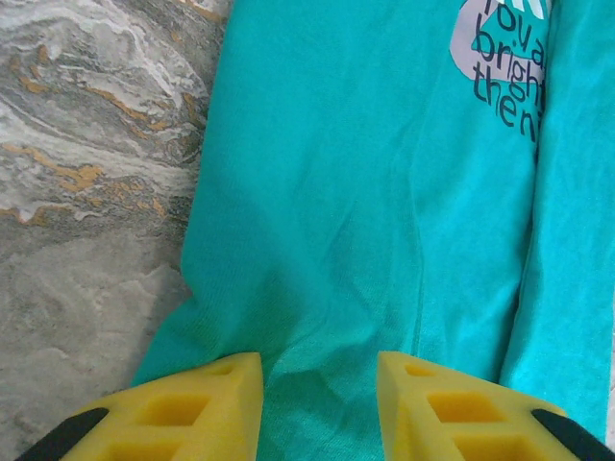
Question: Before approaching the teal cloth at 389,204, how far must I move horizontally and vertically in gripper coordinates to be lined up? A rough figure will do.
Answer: 2 cm right / 3 cm up.

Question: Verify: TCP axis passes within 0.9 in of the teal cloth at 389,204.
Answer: no

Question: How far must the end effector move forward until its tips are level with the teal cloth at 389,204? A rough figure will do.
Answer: Approx. 4 cm.

